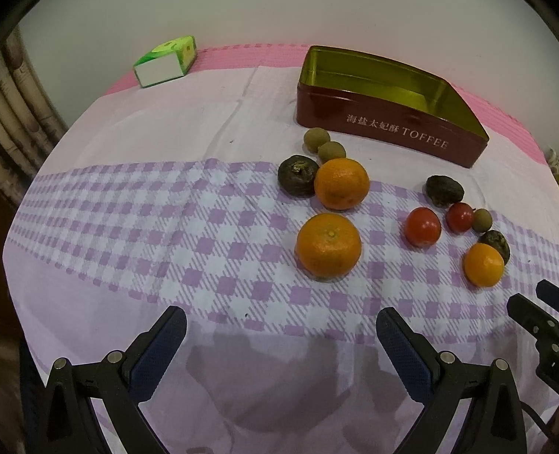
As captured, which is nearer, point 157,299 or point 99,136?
point 157,299

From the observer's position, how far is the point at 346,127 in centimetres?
22.0

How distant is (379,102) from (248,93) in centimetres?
17.7

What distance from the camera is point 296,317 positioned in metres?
0.142

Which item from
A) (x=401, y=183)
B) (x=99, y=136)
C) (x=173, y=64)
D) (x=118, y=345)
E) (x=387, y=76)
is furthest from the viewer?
(x=173, y=64)

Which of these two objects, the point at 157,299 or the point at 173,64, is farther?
the point at 173,64

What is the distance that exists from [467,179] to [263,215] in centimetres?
24.6

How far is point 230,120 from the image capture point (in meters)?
0.242

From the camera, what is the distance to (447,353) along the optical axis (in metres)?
0.059

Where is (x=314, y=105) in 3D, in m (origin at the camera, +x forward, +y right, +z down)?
(0.206, 0.035, -0.123)

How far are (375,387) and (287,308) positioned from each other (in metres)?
0.086

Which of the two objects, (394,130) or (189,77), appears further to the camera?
(189,77)

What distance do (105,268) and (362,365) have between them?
0.228m

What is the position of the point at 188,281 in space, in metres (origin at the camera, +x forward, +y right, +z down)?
(0.156, -0.067, 0.040)

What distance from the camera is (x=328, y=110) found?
208 millimetres

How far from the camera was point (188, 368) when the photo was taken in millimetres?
128

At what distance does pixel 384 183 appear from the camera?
19.4 centimetres

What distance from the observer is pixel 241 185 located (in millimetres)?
193

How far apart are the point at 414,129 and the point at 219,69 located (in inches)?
13.54

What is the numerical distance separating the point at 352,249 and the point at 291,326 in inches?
2.51

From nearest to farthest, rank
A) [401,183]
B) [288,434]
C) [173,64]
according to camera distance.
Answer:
[288,434] < [401,183] < [173,64]

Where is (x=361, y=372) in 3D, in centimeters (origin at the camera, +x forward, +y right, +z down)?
(12.2, 5.5, 9.6)

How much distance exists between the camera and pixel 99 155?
237 mm
